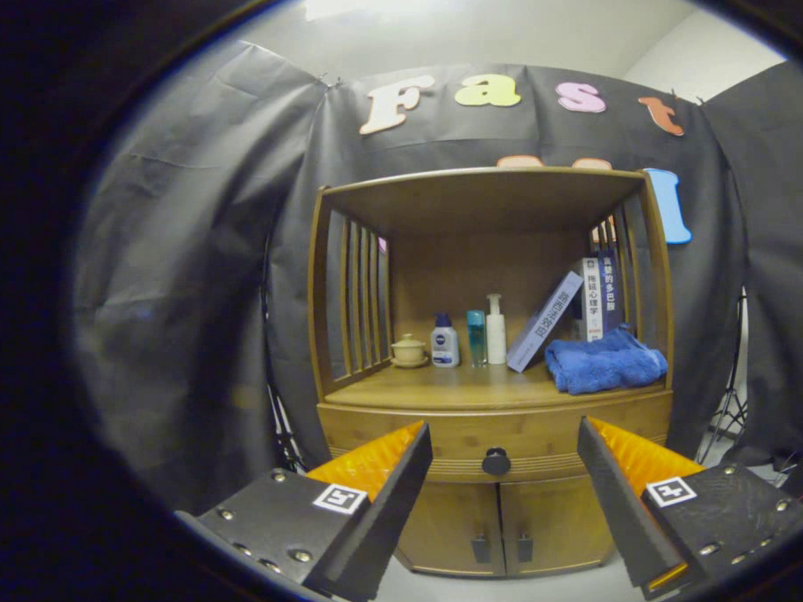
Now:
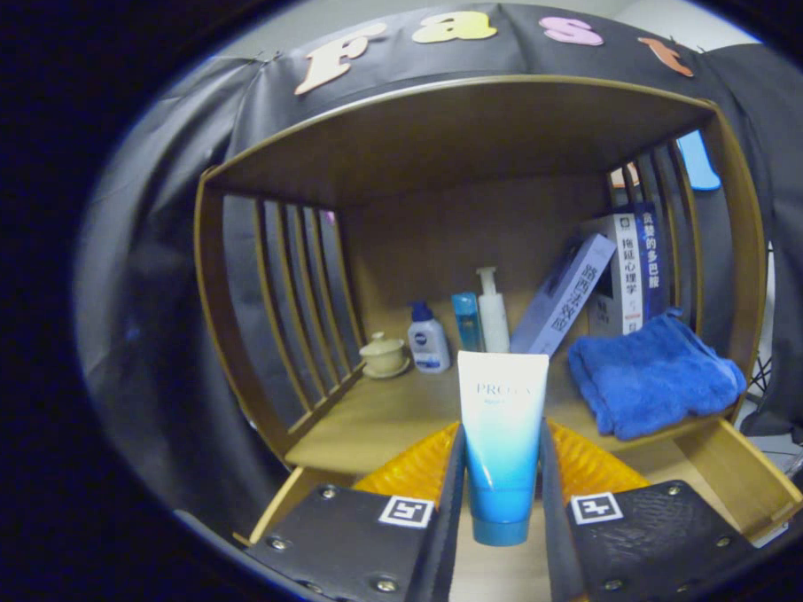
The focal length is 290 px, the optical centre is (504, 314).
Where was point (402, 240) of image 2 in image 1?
[436, 270]
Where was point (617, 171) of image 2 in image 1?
[595, 228]
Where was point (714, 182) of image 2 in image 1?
[683, 237]
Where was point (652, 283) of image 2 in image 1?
[609, 307]
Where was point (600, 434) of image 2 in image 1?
[559, 392]
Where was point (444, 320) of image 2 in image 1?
[459, 330]
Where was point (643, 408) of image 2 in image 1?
[585, 368]
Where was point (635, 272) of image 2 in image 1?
[597, 299]
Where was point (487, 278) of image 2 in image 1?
[493, 302]
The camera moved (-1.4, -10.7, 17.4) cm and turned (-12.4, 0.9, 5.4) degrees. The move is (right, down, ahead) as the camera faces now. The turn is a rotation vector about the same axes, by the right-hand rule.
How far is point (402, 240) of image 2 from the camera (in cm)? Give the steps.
Same point in image 1: (436, 270)
Lens distortion: too large to triangulate
Depth: about 50.2 cm
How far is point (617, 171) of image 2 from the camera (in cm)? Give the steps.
Same point in image 1: (595, 228)
Lens distortion: too large to triangulate
Depth: about 43.8 cm
